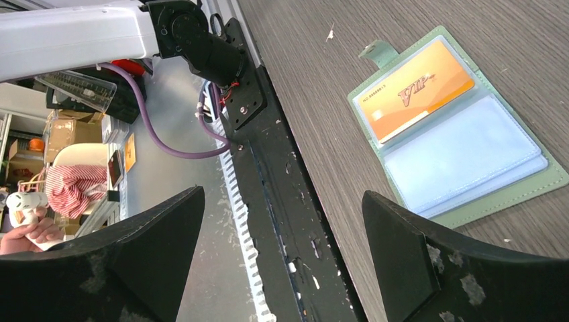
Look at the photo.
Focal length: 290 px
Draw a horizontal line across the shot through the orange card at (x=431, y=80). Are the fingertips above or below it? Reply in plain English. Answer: The fingertips appear below the orange card at (x=431, y=80) in the shot.
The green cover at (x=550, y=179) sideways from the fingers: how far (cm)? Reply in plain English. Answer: The side-to-side move that centers the gripper on the green cover at (x=550, y=179) is 17.5 centimeters right.
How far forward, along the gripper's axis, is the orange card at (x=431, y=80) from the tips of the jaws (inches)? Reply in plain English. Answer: Along the gripper's pointing direction, the orange card at (x=431, y=80) lies ahead of the fingertips by 5.0 inches.
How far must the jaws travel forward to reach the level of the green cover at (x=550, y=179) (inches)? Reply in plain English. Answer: Looking down the gripper's axis, the fingertips are behind the green cover at (x=550, y=179) by 1.1 inches.
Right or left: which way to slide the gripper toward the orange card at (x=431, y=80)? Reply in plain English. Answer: To grasp the orange card at (x=431, y=80), the jaws have to slide right.
